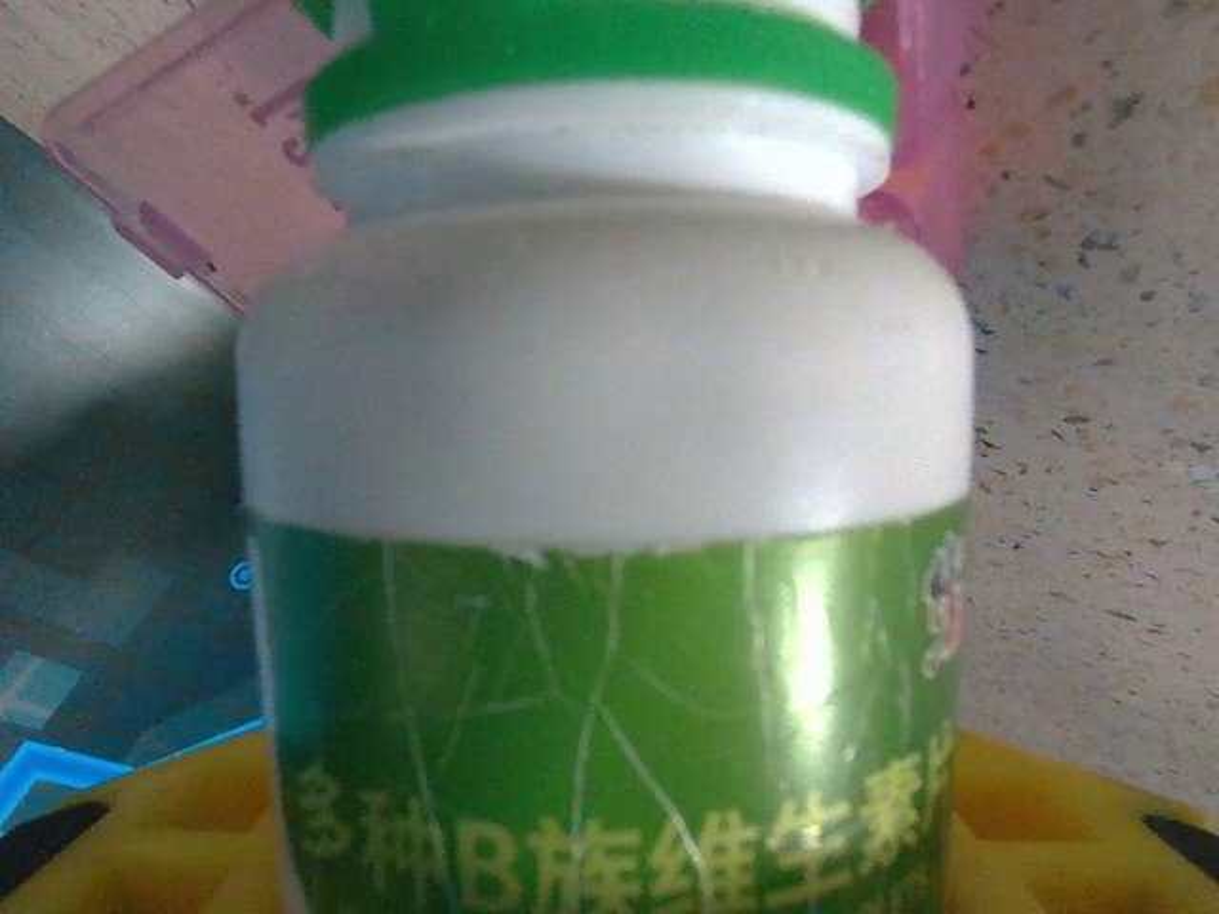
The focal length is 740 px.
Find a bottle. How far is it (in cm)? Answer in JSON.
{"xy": [606, 429], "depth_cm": 4.2}
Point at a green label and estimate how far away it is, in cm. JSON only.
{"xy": [709, 728], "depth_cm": 4.4}
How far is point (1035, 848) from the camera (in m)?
0.057
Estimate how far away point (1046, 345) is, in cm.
9.8
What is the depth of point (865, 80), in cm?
5.2
